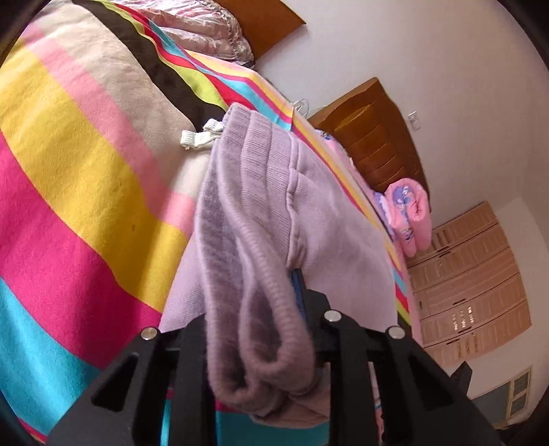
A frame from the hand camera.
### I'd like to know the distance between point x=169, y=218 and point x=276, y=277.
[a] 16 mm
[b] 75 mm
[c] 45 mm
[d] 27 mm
b

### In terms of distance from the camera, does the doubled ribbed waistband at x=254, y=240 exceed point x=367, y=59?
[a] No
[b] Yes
a

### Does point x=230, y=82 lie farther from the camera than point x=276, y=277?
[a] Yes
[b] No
a

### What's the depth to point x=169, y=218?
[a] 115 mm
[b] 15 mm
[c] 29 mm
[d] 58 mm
a

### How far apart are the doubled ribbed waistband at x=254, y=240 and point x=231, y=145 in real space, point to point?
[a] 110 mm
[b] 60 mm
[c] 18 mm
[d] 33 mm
b

